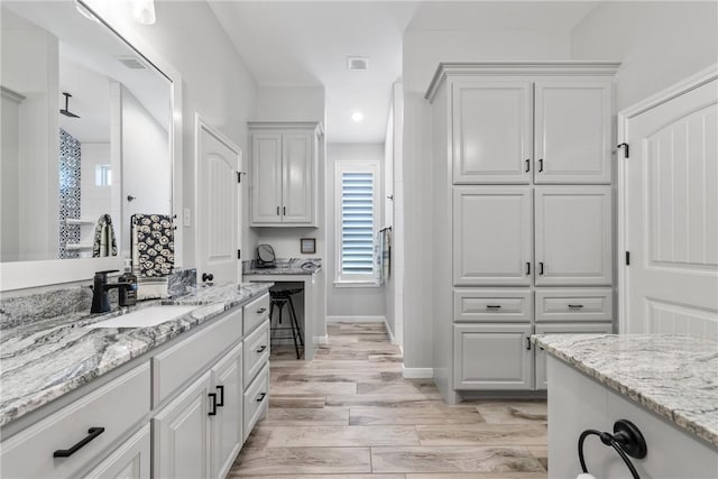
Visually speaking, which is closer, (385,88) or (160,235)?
(160,235)

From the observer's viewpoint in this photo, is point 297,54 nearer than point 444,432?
No

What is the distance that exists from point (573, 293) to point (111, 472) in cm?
278

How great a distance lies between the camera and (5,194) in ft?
3.81

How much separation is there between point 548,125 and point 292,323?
299 centimetres

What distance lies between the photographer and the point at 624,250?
255 centimetres

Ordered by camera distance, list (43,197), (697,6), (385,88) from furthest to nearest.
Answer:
(385,88) > (697,6) > (43,197)

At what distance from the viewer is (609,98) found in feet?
8.66

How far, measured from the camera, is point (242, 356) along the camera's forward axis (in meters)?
1.91

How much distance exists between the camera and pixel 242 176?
11.8 ft

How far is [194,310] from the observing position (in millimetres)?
1526

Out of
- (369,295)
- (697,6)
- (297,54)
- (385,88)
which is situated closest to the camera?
(697,6)

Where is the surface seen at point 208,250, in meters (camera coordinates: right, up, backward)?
(-1.13, -0.08, -2.76)

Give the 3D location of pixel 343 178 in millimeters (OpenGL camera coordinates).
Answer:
(-241, 962, -5859)

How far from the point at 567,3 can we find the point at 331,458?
3.61 m

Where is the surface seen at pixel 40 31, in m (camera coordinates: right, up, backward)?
(-1.11, 0.72, -1.28)

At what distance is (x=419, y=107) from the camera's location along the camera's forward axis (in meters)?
3.21

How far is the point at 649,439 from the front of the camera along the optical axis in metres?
0.66

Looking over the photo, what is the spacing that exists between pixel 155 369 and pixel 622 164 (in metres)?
2.95

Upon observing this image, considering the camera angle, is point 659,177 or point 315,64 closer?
point 659,177

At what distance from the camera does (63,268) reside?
4.60 feet

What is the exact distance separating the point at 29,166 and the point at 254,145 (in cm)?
281

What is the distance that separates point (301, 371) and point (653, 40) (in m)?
3.60
